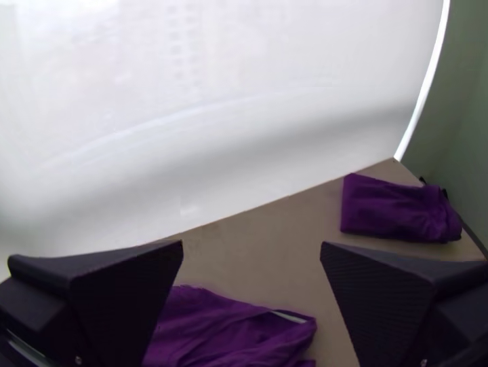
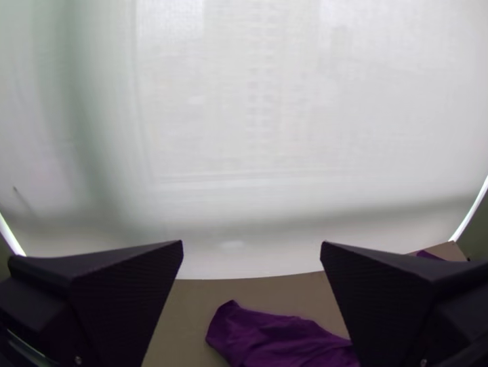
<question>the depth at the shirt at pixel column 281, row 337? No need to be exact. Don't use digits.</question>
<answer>Three hundred ninety-six millimetres</answer>
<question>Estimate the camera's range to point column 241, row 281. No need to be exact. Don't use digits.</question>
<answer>Five hundred fifty millimetres</answer>
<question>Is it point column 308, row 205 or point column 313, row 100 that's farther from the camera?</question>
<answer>Point column 308, row 205</answer>
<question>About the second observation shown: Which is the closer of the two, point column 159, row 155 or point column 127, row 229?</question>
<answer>Point column 159, row 155</answer>
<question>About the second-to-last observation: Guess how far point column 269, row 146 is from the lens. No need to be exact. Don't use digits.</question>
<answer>Five hundred forty-nine millimetres</answer>
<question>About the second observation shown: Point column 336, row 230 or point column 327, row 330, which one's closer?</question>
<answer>Point column 327, row 330</answer>
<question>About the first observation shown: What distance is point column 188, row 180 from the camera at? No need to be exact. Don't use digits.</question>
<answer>Five hundred eleven millimetres</answer>
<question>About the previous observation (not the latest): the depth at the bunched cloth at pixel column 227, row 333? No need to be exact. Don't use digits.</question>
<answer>Three hundred eleven millimetres</answer>
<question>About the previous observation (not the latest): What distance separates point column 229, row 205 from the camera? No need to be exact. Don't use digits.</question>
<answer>Six hundred twenty-six millimetres</answer>
